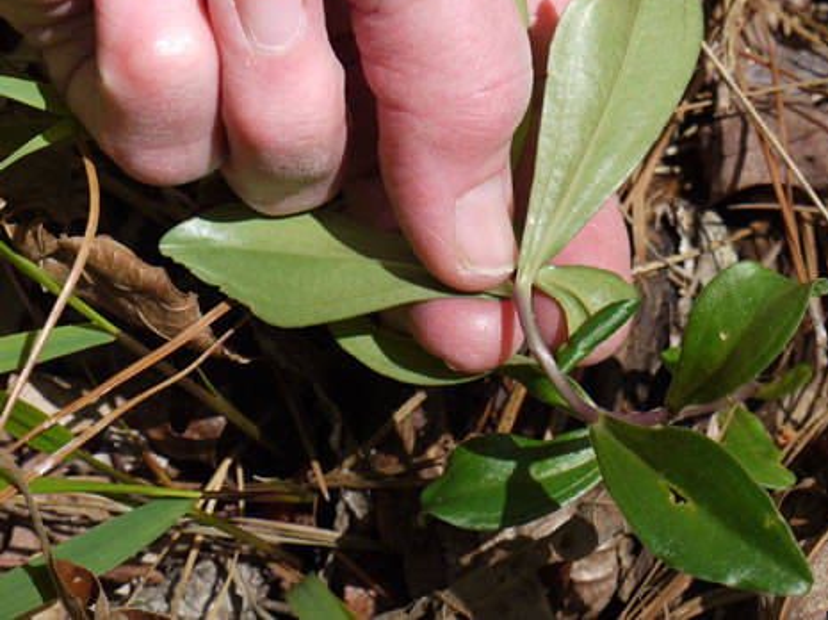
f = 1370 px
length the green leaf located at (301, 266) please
1.6 inches.
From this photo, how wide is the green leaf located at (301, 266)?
0.6 inches.
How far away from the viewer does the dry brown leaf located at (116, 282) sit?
7.7 inches.
